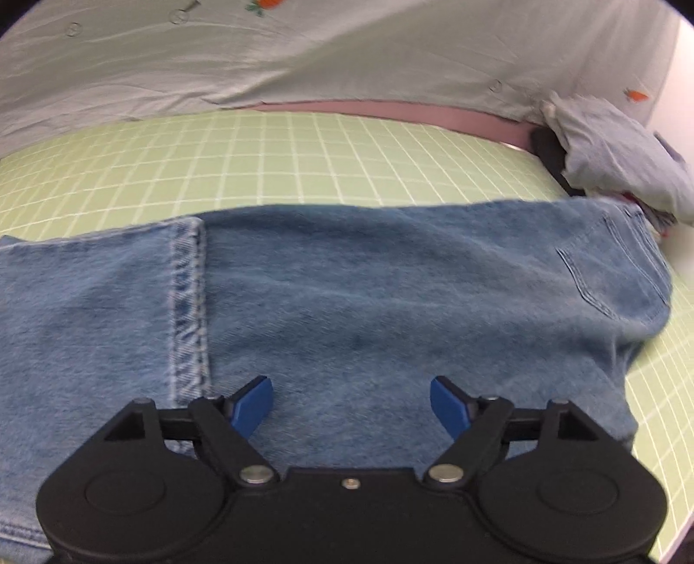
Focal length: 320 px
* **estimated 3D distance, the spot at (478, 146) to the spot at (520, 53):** 22.6 cm.
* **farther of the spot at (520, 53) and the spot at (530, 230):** The spot at (520, 53).
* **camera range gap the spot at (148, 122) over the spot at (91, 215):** 14.5 cm.
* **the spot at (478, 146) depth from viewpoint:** 49.6 cm.
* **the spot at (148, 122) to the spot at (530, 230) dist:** 53.8 cm.
